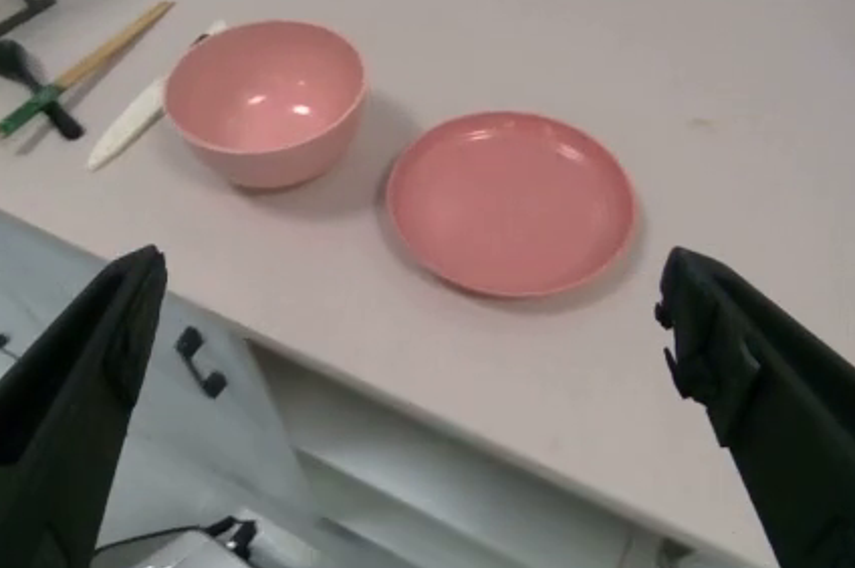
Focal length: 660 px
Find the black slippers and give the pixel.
I can't see the black slippers here.

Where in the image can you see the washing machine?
I'd need a view that shows the washing machine, and this one doesn't.

